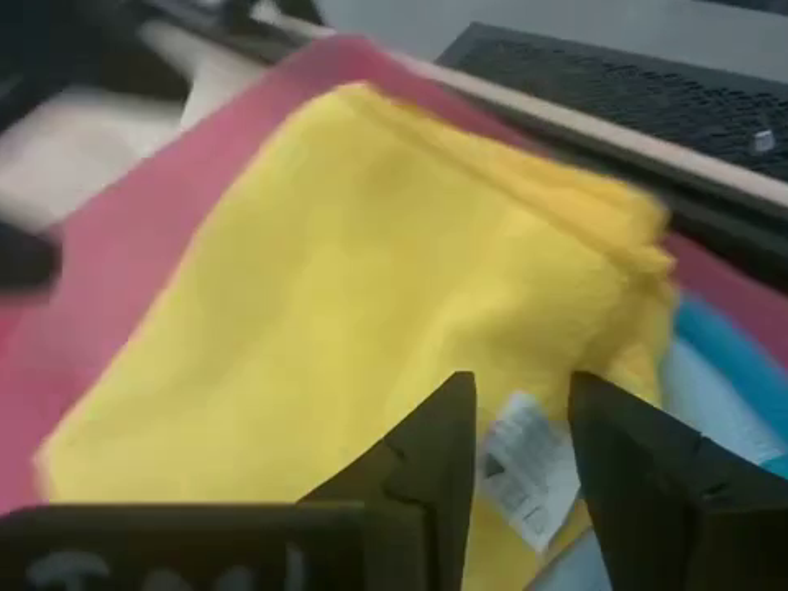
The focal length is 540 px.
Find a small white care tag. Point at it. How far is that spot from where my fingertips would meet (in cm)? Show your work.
Where the fingertips would meet: pixel (523, 389), depth ≈ 10.9 cm
Small white care tag: pixel (526, 462), depth ≈ 11.2 cm
Forward = object depth - fingertip depth = 11.2 - 10.9 = 0.3 cm
Right of the fingertips ≈ 0.1 cm
Down from the fingertips ≈ 1.6 cm
Distance = sqrt(forward^2 + right^2 + down^2) = sqrt(0.3^2 + 0.1^2 + 1.6^2) = 1.6 cm
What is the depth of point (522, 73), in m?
0.719
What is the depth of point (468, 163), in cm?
14.6
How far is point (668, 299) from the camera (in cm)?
12.6
